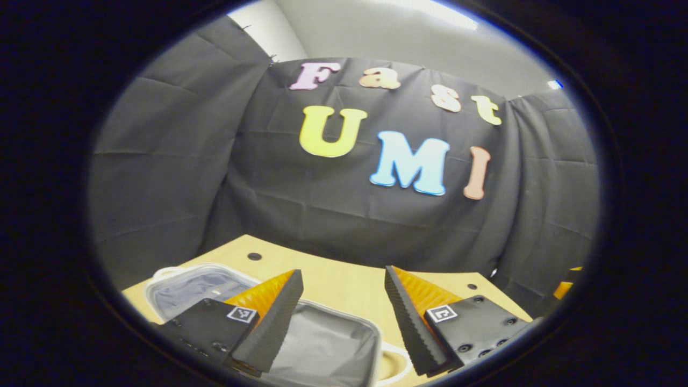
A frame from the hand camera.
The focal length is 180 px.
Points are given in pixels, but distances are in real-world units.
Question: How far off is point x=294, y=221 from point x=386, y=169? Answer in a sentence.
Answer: The actual distance between point x=386, y=169 and point x=294, y=221 is close to 58.6 cm.

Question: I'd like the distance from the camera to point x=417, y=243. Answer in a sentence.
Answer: The range from the camera to point x=417, y=243 is 83.6 cm.

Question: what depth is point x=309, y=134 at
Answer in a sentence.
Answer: Point x=309, y=134 lies at roughly 90.3 cm from the camera.

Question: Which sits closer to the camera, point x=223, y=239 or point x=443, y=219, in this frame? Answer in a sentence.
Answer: Of point x=443, y=219 and point x=223, y=239, the one nearer the lens is point x=443, y=219.

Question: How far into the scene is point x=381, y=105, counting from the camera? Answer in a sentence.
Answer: Looking through the camera, point x=381, y=105 is about 85.4 cm away.

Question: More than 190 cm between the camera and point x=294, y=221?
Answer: nope

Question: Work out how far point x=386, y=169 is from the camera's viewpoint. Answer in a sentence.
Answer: Point x=386, y=169 is at a depth of 85.8 cm.

